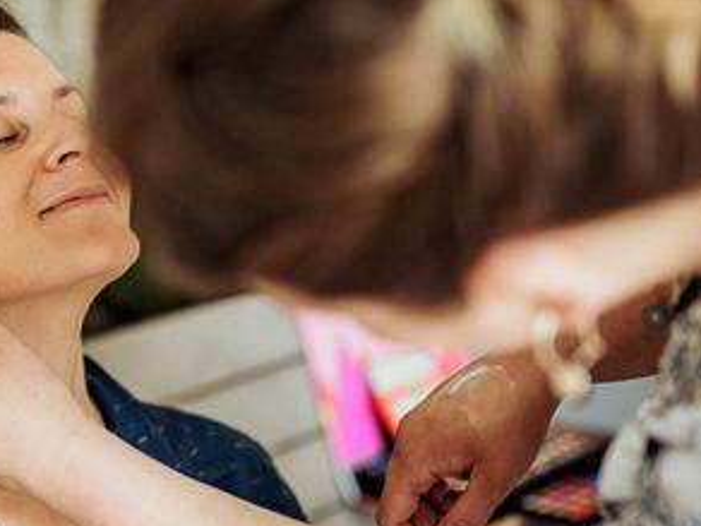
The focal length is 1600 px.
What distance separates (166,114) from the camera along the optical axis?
29.5 inches

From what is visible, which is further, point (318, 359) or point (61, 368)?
point (318, 359)

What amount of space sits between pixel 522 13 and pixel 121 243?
31.8 inches

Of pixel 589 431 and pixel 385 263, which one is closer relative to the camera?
pixel 385 263

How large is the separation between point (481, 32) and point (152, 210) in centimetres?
19

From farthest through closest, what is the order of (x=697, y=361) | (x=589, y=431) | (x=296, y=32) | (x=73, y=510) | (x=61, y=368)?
(x=589, y=431), (x=61, y=368), (x=73, y=510), (x=697, y=361), (x=296, y=32)

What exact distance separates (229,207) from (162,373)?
5.32 feet

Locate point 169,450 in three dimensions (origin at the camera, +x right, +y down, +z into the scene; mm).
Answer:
(-190, 196, 1661)

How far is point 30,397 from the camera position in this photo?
1134 mm

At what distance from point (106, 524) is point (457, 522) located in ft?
1.42

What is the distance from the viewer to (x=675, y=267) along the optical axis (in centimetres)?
83

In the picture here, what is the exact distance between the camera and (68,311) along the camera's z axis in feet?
4.96

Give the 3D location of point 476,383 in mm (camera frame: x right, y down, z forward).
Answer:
(109, 104, 1393)

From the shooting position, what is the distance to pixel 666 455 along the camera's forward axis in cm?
86

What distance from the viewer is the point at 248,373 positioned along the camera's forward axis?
2.48m

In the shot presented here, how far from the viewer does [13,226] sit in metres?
1.47

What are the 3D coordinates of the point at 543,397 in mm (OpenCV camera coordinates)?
(166, 116, 1387)

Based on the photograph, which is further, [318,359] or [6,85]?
[318,359]

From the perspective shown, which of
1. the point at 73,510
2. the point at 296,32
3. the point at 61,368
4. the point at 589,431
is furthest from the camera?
the point at 589,431

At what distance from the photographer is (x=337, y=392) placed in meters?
2.52

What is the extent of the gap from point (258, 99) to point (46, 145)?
2.74 ft

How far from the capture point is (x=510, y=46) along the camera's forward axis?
2.33 ft

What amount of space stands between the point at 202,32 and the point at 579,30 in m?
0.17
